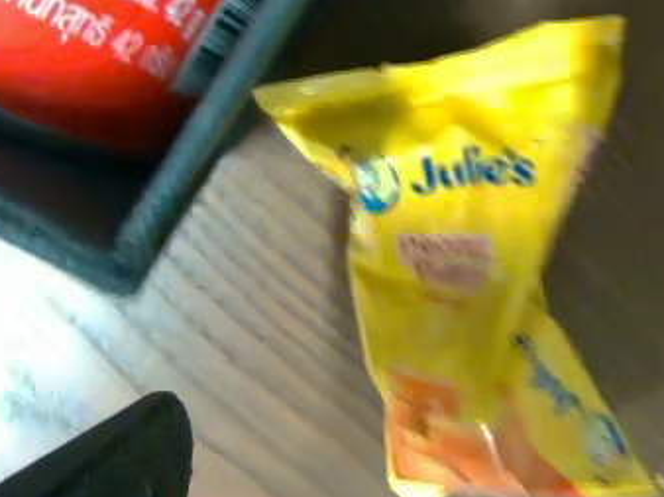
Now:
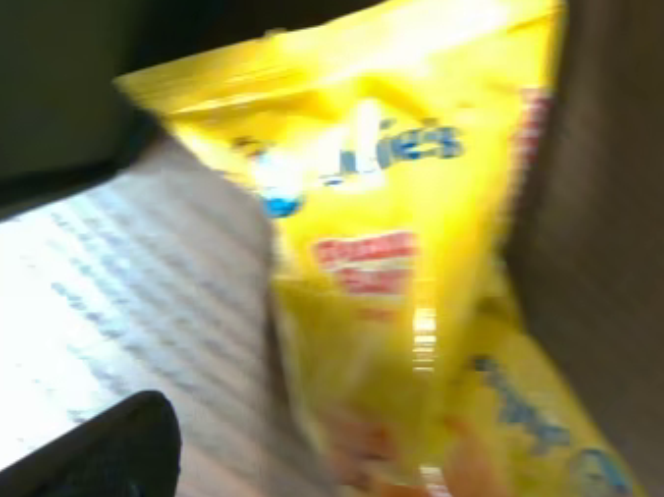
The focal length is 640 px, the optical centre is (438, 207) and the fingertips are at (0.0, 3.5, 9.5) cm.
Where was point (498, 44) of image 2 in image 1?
[568, 93]
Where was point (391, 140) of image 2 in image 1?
[474, 163]
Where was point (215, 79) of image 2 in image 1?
[333, 98]
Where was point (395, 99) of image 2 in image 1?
[480, 129]
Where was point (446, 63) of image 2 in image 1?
[524, 104]
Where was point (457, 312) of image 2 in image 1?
[513, 304]
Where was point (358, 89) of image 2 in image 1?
[450, 118]
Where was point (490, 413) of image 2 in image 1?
[523, 379]
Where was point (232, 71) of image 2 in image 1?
[348, 93]
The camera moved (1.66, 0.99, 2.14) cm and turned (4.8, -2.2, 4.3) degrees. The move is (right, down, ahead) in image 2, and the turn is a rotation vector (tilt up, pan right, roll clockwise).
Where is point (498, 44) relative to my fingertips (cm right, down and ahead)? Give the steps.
In image 1: (568, 93)
Lens distortion: small
Without the rotation = (568, 93) rotated by (-4.8, 2.2, -4.3) degrees = (585, 137)
Parallax in y = 137 - 44 = 93 px
Pixels from centre = 137 - 207 = -70 px
Depth = (focal length * move down - pixels from centre * move ahead) / parallax = (640 * 0.99 - (-70) * 2.14) / 93 = (633.6 - (-149.8)) / 93 = 783.4 / 93 = 8.4 cm
Right of the camera = (x - centre x) * depth / focal length = (498 - 438) * 8.4 / 640 = 0.8 cm
Down from the camera = (y - centre y) * depth / focal length = (44 - 207) * 8.4 / 640 = -2.1 cm
Offset = (right, down, depth) - fingertips = (0.8, -2.1, 8.4) - (0.0, 3.5, 9.5) = (0.8, -5.6, -1.1) cm
Is that point where the fingertips would close? no
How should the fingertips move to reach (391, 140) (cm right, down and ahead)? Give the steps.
In image 1: (474, 163)
Lens distortion: small
Without the rotation = (474, 163) rotated by (-4.8, 2.2, -4.3) degrees = (497, 213)
Parallax in x = 497 - 391 = 106 px
Pixels from centre = 497 - 438 = 59 px
Depth = (focal length * move right - pixels from centre * move ahead) / parallax = (640 * 1.66 - 59 * 2.14) / 106 = (1062.4 - 126.26) / 106 = 936.14 / 106 = 8.8 cm
Right of the camera = (x - centre x) * depth / focal length = (391 - 438) * 8.8 / 640 = -0.6 cm
Down from the camera = (y - centre y) * depth / focal length = (140 - 207) * 8.8 / 640 = -0.9 cm
Offset = (right, down, depth) - fingertips = (-0.6, -0.9, 8.8) - (0.0, 3.5, 9.5) = (-0.6, -4.4, -0.7) cm
Is that point where the fingertips would close? no
